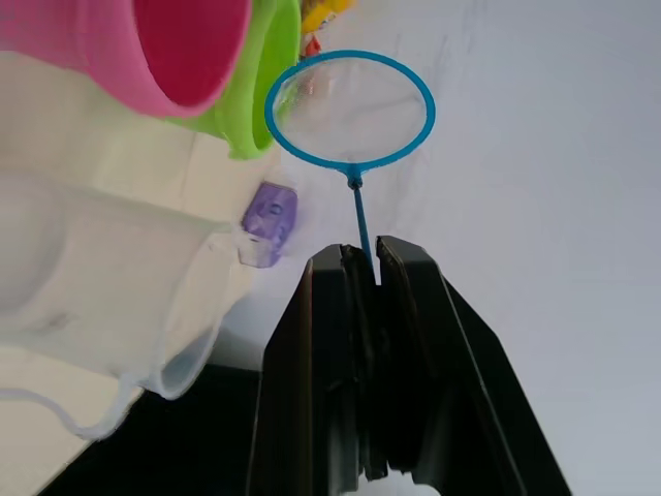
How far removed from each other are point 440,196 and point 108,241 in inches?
21.86

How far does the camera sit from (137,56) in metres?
0.141

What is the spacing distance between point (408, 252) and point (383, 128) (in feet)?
0.389

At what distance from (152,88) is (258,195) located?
0.464 m

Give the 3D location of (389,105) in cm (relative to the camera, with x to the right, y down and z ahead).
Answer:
(2.7, -6.5, 18.7)

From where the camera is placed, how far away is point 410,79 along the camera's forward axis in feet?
0.647

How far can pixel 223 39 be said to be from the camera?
21.4 centimetres

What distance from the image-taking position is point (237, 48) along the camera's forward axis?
0.705 ft

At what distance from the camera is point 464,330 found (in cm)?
6.5

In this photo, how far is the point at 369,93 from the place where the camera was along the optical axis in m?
0.185

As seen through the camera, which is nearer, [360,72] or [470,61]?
[360,72]

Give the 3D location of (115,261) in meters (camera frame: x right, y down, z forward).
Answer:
(-0.103, 0.008, 0.190)

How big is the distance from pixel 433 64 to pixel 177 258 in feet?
1.937

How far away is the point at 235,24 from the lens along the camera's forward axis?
212mm

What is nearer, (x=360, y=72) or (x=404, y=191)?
(x=360, y=72)

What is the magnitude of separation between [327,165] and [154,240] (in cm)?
9.4

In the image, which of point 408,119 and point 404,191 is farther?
point 404,191

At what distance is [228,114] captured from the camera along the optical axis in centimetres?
25.0

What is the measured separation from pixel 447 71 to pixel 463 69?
2.5 centimetres

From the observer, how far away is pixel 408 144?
0.618ft

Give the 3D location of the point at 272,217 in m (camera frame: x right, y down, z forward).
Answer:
(-0.093, -0.043, 0.631)
